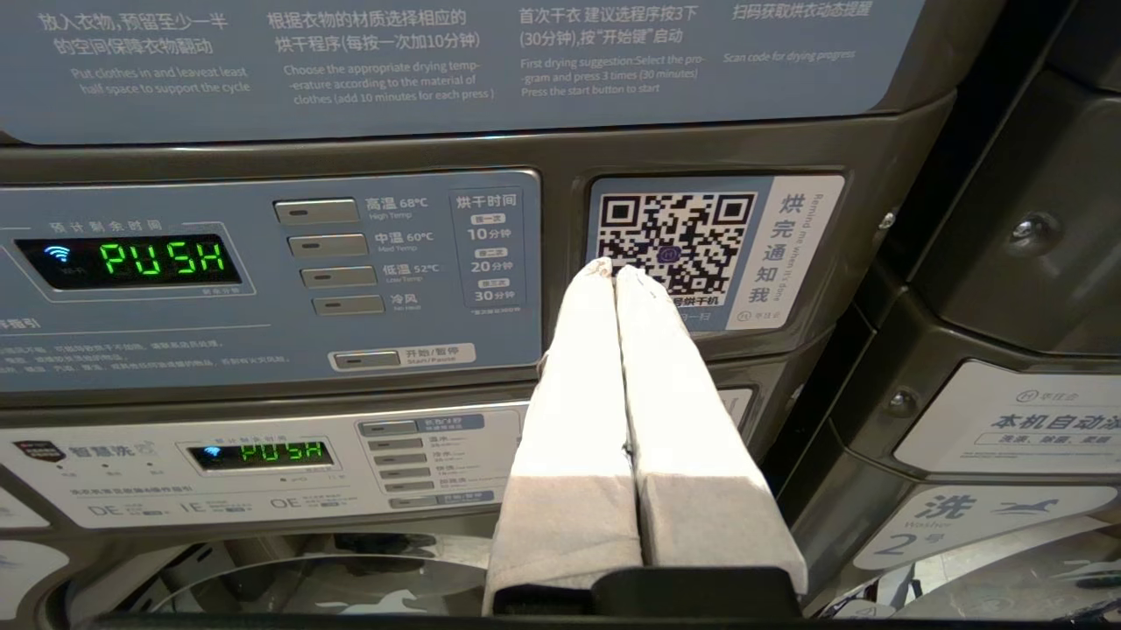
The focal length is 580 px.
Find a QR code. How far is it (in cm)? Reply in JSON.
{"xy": [671, 233], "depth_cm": 22.8}
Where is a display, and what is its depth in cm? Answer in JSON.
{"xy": [142, 261], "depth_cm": 20.5}
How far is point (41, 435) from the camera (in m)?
0.28
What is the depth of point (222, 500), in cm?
32.8
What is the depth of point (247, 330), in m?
0.23
